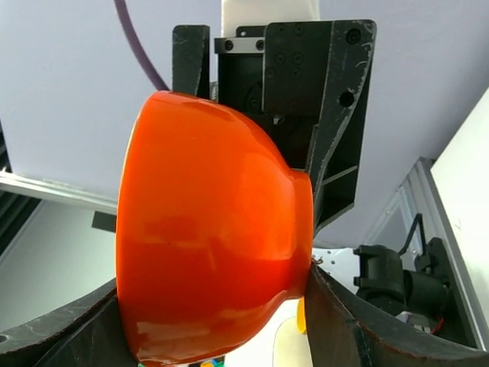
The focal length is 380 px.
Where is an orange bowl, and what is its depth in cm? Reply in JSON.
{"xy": [214, 228], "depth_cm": 10.6}
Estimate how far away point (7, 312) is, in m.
2.808
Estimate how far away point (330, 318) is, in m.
0.102
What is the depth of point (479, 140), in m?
0.569
